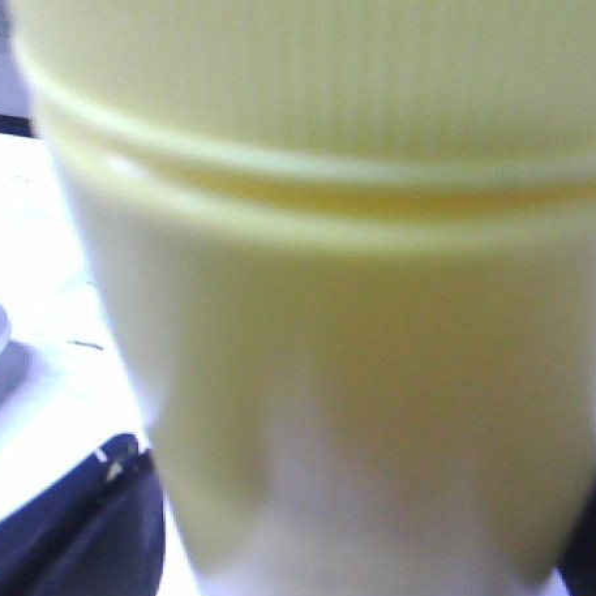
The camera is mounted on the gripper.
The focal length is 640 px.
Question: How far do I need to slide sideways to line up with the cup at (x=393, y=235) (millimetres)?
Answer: right by 5 millimeters

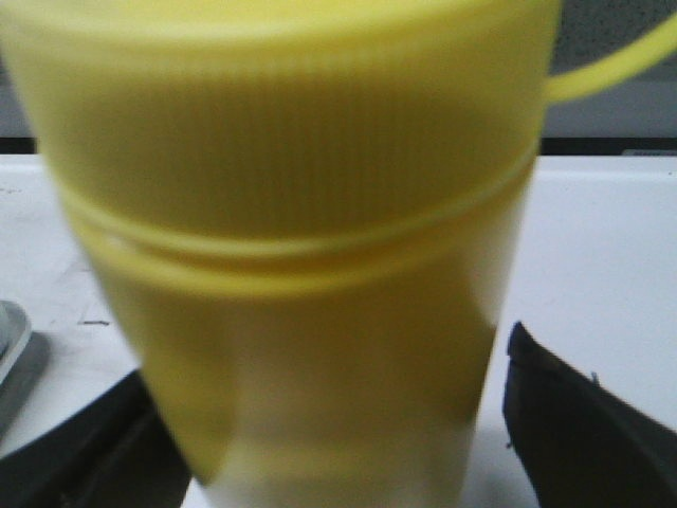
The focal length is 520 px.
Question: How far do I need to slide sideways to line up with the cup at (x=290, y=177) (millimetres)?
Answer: left by 10 millimeters

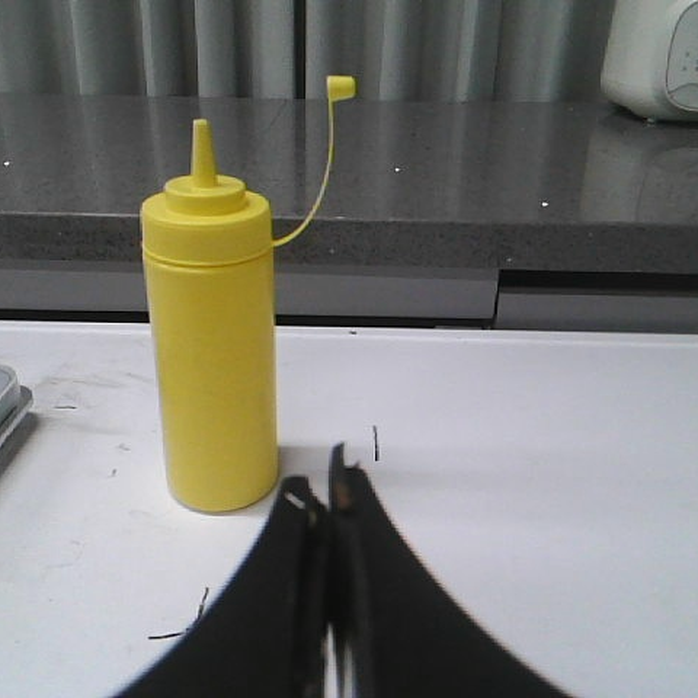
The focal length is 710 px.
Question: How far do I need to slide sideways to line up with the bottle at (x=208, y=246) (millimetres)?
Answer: left by 51 millimeters

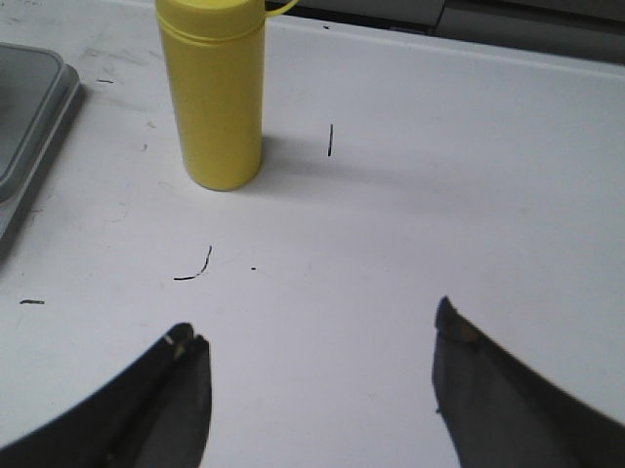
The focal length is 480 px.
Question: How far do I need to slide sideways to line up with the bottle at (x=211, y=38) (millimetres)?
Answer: left by 58 millimeters

